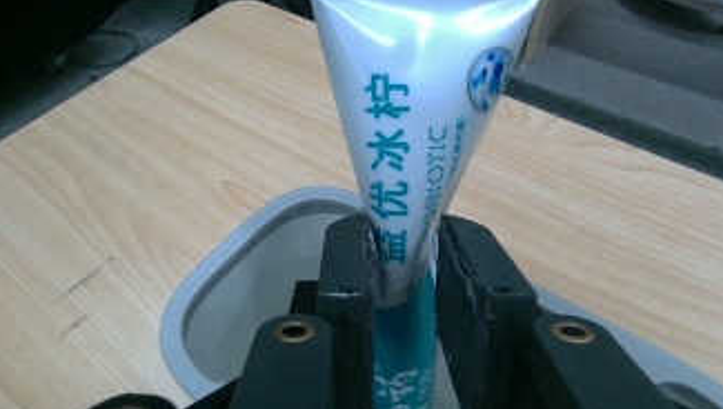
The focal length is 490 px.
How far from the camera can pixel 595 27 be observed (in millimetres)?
1470

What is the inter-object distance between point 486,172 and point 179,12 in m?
1.551

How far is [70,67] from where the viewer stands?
1415 millimetres

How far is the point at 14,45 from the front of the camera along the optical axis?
1235 mm

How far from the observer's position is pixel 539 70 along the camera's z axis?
1.351m

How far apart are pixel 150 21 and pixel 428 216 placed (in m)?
1.717

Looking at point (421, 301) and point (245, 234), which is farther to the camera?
point (245, 234)

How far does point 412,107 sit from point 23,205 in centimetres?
31.7

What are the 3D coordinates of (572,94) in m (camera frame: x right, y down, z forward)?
(0.556, -0.289, 1.281)

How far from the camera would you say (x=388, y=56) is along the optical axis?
7.8 cm

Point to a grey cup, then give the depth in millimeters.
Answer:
(225, 278), 149 millimeters

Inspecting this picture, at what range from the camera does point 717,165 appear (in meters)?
1.112

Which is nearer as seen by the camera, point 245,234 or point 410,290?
point 410,290

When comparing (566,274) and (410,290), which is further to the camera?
(566,274)

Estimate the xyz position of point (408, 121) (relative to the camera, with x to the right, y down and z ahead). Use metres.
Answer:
(0.008, -0.014, 0.082)

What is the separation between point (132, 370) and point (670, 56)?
1.586m

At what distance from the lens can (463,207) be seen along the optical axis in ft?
0.975

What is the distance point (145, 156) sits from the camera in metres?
0.331
